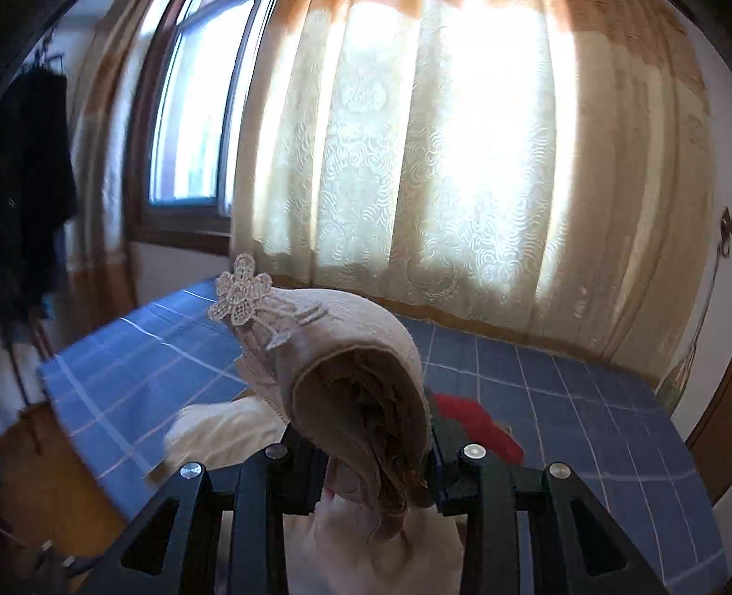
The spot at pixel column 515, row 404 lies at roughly 14.5 in from the camera.
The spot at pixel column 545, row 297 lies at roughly 19.0 in from the camera.
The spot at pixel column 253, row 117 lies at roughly 21.8 in from the camera.
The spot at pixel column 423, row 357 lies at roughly 18.6 in from the camera.
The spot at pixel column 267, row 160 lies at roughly 23.2 in from the camera.
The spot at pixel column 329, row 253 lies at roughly 24.5 in from the camera.
